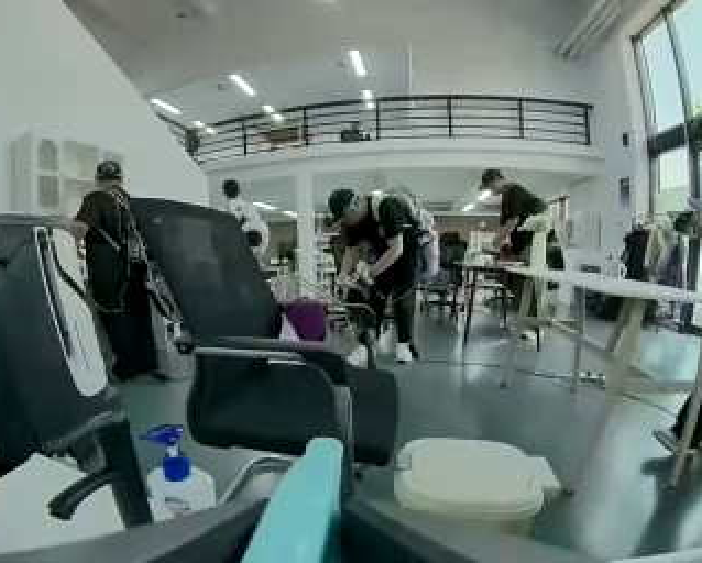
depth difference (pixel (93, 238) farther than pixel (58, 225)) ... 2.2 feet
true distance pixel (518, 95) to pixel (320, 124) ... 11.1 feet
pixel (518, 95) distance from viewpoint ... 16.8 feet
depth margin pixel (133, 126) over pixel (287, 388) ... 6.7 feet
range to pixel (320, 124) ... 18.7 feet
depth at pixel (491, 346) ... 9.2 feet
